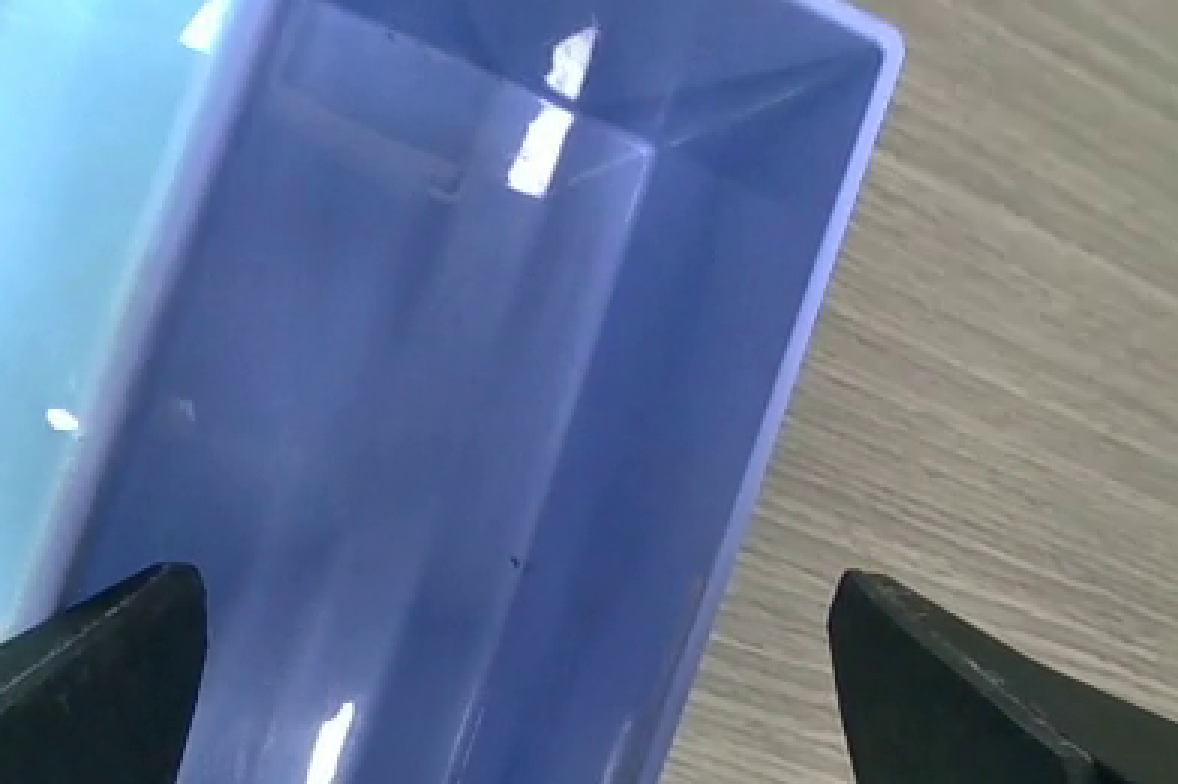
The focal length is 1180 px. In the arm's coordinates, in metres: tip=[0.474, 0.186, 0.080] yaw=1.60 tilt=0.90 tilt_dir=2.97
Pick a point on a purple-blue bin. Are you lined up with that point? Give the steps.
Purple-blue bin: pixel (464, 518)
Spot straight below the gripper: (434, 559)
Offset right in the picture ~ 0.005 m
Offset up in the picture ~ 0.008 m
Picture right, in the arm's axes = (cos(yaw), sin(yaw)) = (cos(1.60), sin(1.60)) = (-0.029, 1.000)
Picture up, in the arm's axes = (-sin(yaw), cos(yaw)) = (-1.000, -0.029)
Move = offset right * picture right + offset up * picture up = 0.005 * (-0.029, 1.000) + 0.008 * (-1.000, -0.029) = (-0.008, 0.005) m
New position = tip + move = (0.474, 0.186) + (-0.008, 0.005) = (0.466, 0.191) m
Length of the move = sqrt((-0.008)**2 + 0.005**2) = 0.009 m
Lined up (within 0.02 m)? 0.009 < 0.02, so yes
